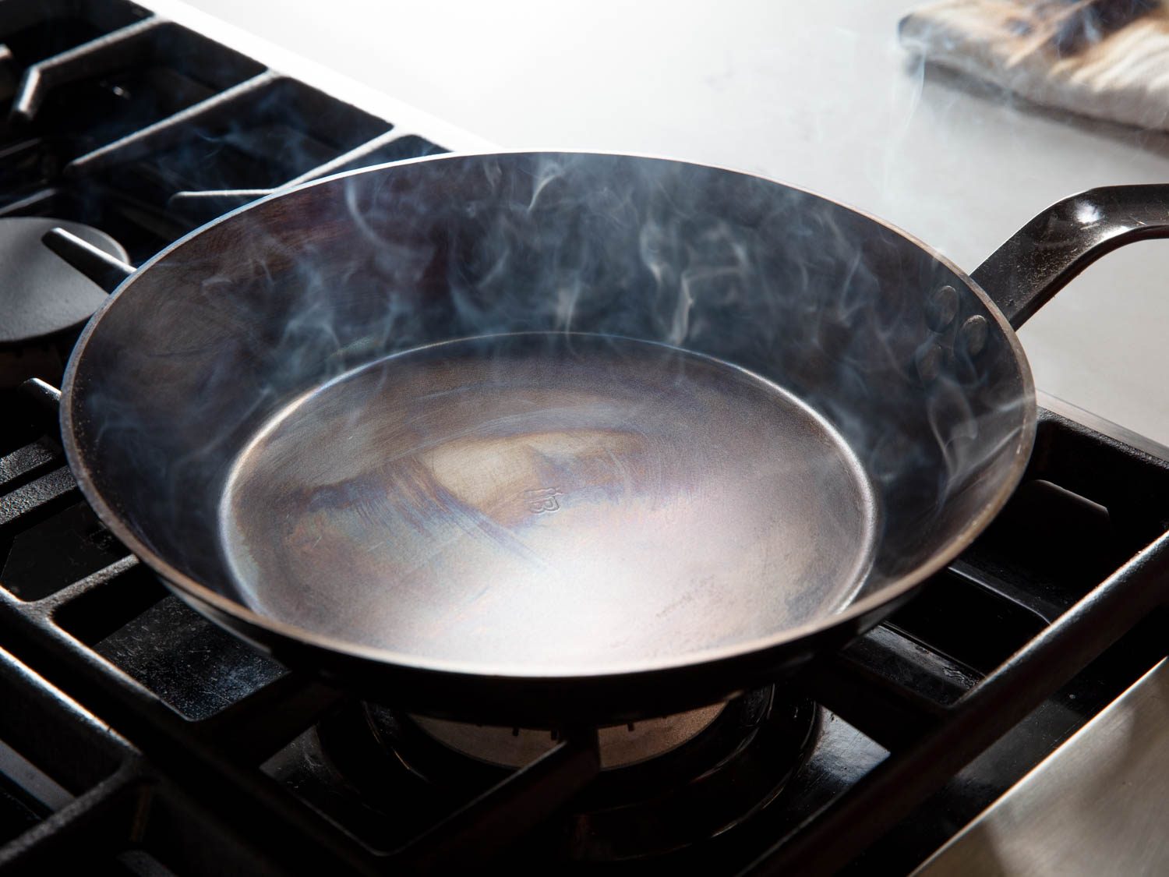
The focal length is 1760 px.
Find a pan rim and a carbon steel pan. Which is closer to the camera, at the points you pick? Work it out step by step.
Pan rim: pixel (551, 675), depth: about 41.8 cm
Carbon steel pan: pixel (553, 430), depth: about 62.9 cm
Compare the depths: 41.8 < 62.9
Closer: pan rim
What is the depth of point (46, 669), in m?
0.509
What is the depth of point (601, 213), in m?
0.662
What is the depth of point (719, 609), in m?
0.541
